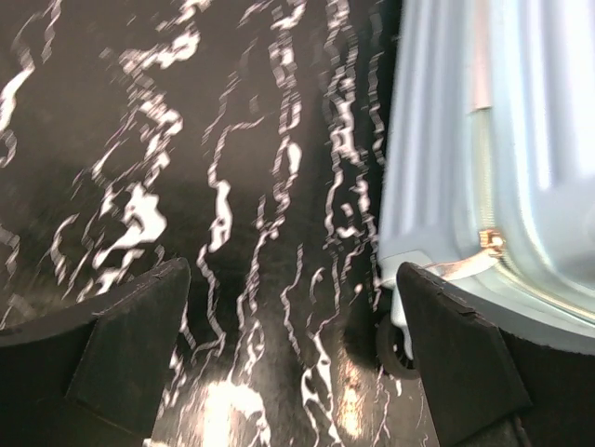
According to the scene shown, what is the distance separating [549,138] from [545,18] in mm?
80

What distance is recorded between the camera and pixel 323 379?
0.268m

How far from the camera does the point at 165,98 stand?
27.3cm

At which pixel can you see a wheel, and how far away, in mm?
(395,349), 282 mm

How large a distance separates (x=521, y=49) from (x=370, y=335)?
0.222m

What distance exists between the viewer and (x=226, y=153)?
11.13 inches

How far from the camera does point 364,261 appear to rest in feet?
1.020

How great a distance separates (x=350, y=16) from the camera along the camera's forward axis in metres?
0.383

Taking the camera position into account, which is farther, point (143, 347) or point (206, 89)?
point (206, 89)

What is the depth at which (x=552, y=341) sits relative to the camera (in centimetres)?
7.3

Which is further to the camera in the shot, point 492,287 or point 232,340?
point 232,340

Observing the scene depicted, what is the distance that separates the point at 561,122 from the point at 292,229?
184 millimetres

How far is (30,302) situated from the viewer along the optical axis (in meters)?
0.207

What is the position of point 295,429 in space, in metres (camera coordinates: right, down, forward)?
(-0.003, 0.141, 0.250)

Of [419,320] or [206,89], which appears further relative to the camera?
[206,89]

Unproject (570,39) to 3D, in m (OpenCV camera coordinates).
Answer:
(0.145, -0.100, 0.192)

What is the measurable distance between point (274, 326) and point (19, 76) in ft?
0.784

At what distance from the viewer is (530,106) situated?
0.197 meters
